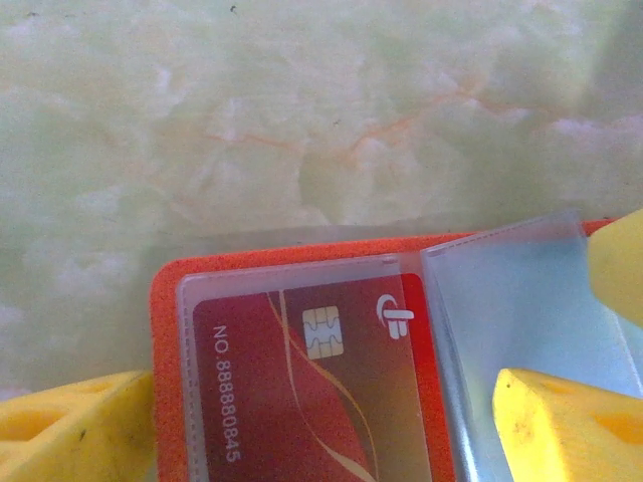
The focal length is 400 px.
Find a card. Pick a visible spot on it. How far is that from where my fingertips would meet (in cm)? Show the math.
Where the fingertips would meet: pixel (326, 364), depth ≈ 9.5 cm
Card: pixel (306, 389), depth ≈ 8.9 cm
Forward = object depth − fingertip depth = 8.9 − 9.5 = -0.6 cm
Right of the fingertips ≈ -0.4 cm
Down from the fingertips ≈ 0.4 cm
Distance = √(forward² + right² + down²) = √((-0.6)² + (-0.4)² + 0.4²) = 0.8 cm
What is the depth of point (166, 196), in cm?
10.1
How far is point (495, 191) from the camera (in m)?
0.116
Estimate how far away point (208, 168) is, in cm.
10.3
